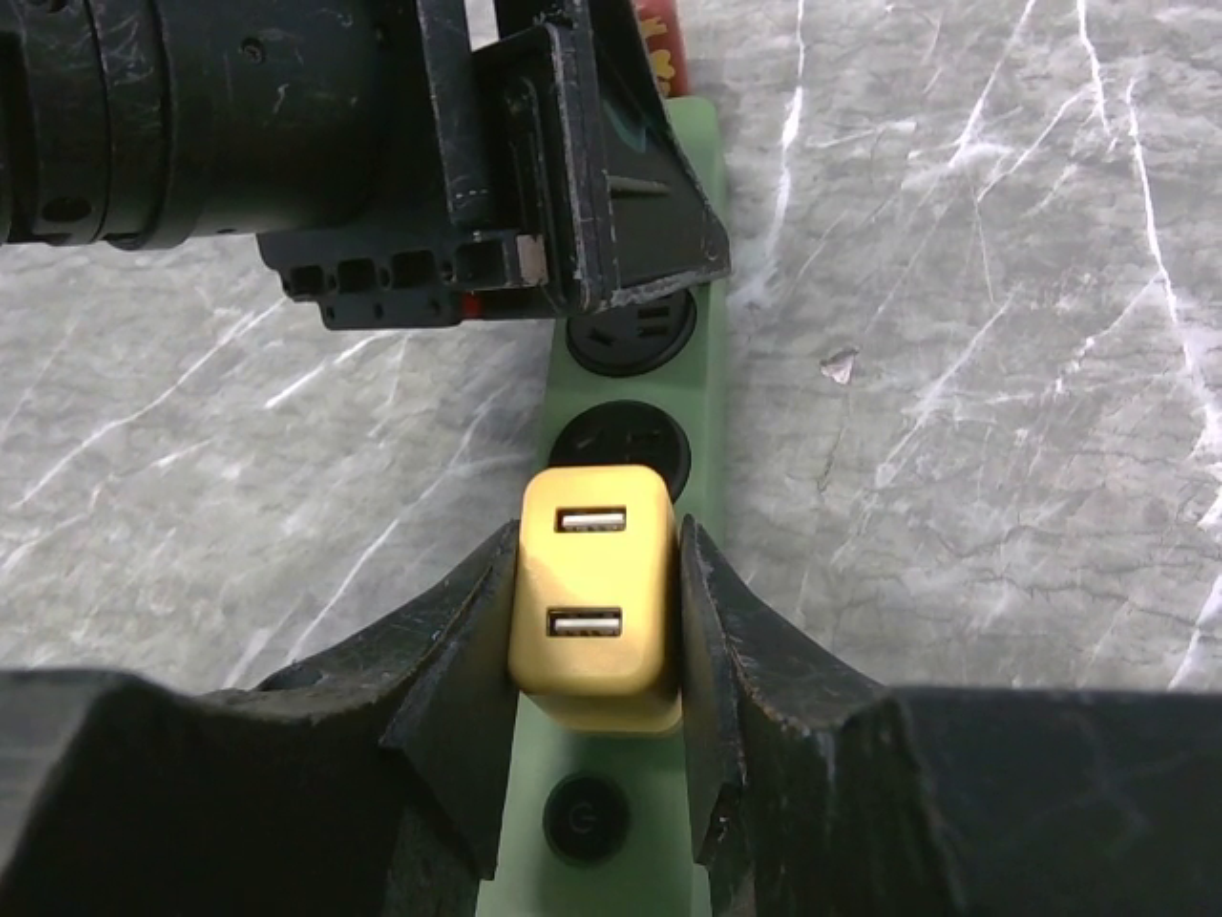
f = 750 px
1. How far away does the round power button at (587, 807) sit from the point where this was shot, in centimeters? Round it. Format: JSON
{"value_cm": 14}
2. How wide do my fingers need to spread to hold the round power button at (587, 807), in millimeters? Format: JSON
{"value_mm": 15}
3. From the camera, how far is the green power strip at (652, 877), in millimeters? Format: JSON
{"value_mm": 130}
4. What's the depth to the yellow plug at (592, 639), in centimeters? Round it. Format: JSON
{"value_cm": 12}
